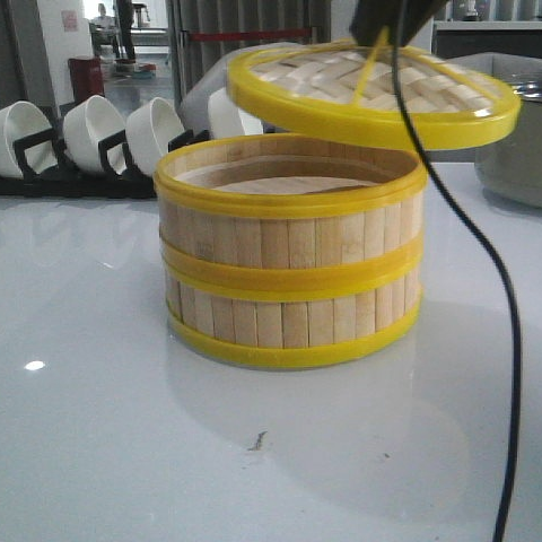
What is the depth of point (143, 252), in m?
0.607
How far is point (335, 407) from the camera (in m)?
0.369
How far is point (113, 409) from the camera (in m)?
0.366
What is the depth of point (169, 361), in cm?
41.7
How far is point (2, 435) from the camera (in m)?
0.343
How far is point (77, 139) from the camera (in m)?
0.754
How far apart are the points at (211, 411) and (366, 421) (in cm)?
10.2
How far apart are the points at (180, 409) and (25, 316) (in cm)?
20.5
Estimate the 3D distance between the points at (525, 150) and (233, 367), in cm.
46.1
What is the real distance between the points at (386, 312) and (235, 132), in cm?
40.8
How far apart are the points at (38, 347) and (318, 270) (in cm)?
23.5
